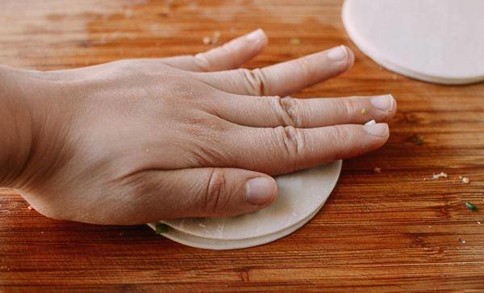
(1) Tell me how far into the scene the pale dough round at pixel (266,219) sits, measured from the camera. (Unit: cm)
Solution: 35.4 centimeters
